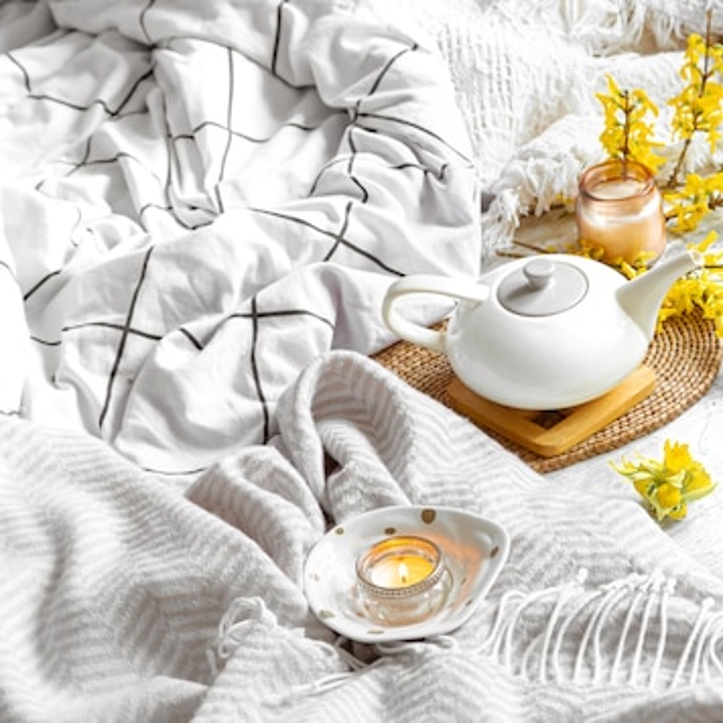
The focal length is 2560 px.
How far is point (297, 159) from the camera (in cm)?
213.3
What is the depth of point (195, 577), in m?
1.735
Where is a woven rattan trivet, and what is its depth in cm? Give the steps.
Pixel: (667, 401)
Endpoints: (382, 364), (711, 380)
Size in pixels = sqrt((711 - 382)^2 + (380 - 364)^2) = 329 px
Actual size: about 25.4 cm
Depth = focal length * actual size / size in pixels = 2560 * 25.4 / 329 = 197.6 cm
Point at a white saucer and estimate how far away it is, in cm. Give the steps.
Pixel: (437, 524)
Endpoints: (305, 589), (506, 547)
Size in pixels = sqrt((506 - 305)^2 + (589 - 547)^2) = 205 px
Actual size: about 14.1 cm
Depth = focal length * actual size / size in pixels = 2560 * 14.1 / 205 = 176.1 cm
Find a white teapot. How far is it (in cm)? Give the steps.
Pixel: (545, 325)
Endpoints: (403, 338), (699, 265)
Size in pixels = sqrt((699 - 403)^2 + (338 - 265)^2) = 305 px
Actual size: about 22.4 cm
Depth = focal length * actual size / size in pixels = 2560 * 22.4 / 305 = 188.0 cm
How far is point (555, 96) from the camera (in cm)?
221.3
